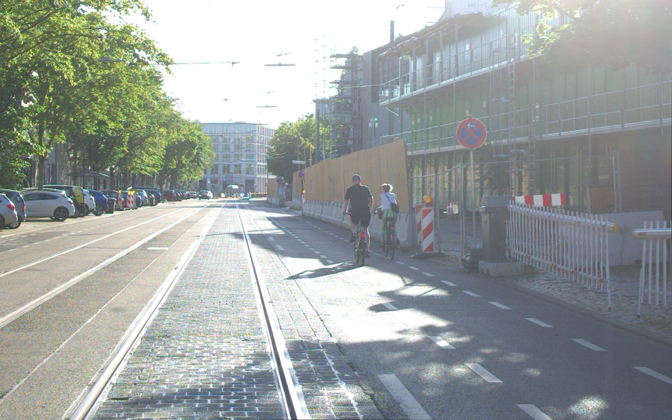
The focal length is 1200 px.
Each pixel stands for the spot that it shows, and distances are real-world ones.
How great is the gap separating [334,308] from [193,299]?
2.19m

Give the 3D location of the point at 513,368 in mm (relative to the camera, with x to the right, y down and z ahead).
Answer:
(1581, 1420, 10518)

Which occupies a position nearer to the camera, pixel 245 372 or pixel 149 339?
pixel 245 372

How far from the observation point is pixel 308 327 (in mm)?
13207

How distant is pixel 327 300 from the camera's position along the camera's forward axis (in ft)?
55.1

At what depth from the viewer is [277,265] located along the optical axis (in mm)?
24079

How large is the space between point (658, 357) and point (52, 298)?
883 cm

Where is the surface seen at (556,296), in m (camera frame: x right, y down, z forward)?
(3.33, 1.35, 17.91)

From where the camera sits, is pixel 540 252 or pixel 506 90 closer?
pixel 540 252

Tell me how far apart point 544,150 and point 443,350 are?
2979cm

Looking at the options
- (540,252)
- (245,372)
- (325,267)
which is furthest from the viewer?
(325,267)

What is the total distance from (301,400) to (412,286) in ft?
35.9

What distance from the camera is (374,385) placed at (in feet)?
31.1

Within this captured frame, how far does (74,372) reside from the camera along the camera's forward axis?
9892 millimetres

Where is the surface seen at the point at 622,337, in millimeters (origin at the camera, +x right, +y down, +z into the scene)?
(3149, 1429, 13093)

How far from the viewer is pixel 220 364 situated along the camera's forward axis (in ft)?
34.5

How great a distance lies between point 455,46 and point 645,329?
143ft

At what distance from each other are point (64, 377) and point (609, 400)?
14.2ft

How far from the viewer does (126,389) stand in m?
9.28

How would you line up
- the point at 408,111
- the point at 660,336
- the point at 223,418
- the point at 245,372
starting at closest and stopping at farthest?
the point at 223,418 < the point at 245,372 < the point at 660,336 < the point at 408,111

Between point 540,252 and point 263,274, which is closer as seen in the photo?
point 540,252

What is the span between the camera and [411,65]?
6536 centimetres

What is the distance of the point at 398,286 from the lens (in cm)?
1929
